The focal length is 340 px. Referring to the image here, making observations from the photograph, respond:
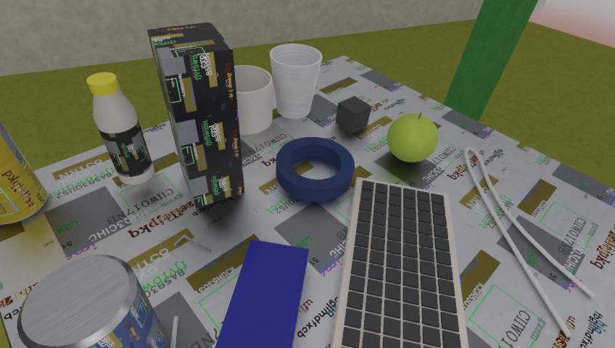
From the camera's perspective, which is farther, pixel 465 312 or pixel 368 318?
pixel 465 312

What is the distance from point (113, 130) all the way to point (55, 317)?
9.37 inches

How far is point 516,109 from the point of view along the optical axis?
8.120 feet

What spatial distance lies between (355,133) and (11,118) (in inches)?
91.00

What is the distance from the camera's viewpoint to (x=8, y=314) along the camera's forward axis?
334 millimetres

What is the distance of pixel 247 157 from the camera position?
52.4 centimetres

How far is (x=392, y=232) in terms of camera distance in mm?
418

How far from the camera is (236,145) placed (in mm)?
410

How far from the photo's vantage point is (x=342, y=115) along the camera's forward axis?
586mm

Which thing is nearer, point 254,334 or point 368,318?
point 254,334

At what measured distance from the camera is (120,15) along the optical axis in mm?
2395

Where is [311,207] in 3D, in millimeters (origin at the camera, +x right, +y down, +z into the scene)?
(5, 45, 460)

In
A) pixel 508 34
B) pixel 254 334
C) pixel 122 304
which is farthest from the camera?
pixel 508 34

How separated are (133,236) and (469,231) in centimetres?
42.0

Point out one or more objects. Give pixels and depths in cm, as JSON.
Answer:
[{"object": "hex key", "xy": [192, 241], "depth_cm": 40.5}, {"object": "box", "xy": [201, 107], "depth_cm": 35.6}, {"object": "cup", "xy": [294, 78], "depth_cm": 54.3}]

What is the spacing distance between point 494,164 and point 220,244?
44.2 cm

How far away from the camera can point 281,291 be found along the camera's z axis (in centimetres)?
33.8

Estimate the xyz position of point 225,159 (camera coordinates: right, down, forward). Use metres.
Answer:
(-0.099, -0.018, 0.416)
